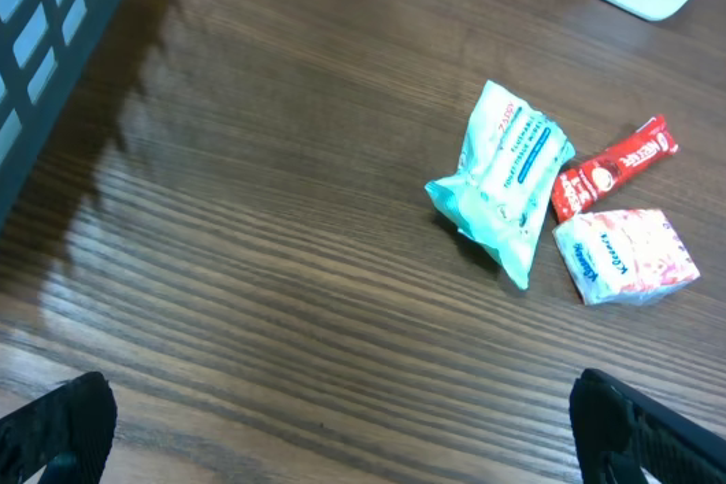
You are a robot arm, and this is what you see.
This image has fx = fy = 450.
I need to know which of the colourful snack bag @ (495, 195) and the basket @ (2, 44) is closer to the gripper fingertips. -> the basket
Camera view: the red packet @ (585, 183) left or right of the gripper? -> right
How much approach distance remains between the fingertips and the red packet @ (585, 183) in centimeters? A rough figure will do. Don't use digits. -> twenty-three centimetres
